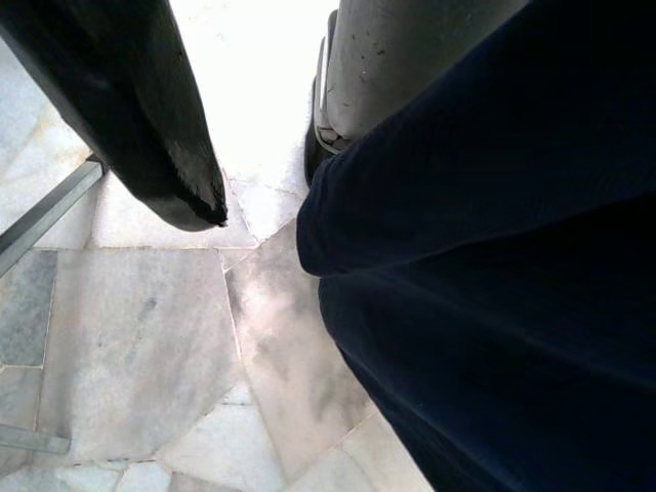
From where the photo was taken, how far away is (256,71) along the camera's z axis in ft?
1.938

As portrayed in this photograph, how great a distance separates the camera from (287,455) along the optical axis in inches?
23.70

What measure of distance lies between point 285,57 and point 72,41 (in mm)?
578

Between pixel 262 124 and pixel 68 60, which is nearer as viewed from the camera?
pixel 68 60

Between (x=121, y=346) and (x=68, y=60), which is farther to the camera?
(x=121, y=346)

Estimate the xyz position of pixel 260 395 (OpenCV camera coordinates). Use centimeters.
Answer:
(-10.0, 20.6, 59.9)

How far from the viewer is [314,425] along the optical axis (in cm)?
60.5

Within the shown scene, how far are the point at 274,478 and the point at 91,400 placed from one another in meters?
0.286

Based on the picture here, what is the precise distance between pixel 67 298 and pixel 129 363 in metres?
0.126

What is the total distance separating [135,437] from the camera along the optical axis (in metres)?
0.585

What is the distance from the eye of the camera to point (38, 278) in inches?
22.30

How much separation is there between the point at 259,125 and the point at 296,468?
0.508 metres

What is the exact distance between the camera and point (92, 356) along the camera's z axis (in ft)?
1.895

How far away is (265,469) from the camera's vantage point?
1.968ft

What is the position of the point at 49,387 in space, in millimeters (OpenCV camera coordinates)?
(-394, 187, 571)

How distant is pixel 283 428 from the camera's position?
1.974ft

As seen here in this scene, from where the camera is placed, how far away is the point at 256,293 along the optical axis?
59.8 centimetres

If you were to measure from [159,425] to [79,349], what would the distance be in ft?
0.519

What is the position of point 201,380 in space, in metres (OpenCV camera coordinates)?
(-0.186, 0.183, 0.593)

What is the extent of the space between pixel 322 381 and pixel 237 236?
249 millimetres
